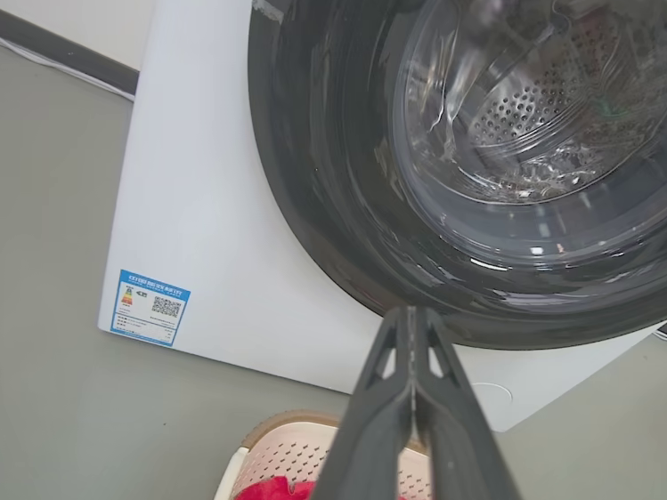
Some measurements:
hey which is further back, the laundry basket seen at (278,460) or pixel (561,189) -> the laundry basket seen at (278,460)
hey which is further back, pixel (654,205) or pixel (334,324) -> pixel (334,324)
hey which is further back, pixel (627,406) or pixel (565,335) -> pixel (627,406)
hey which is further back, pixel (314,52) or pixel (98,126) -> pixel (98,126)
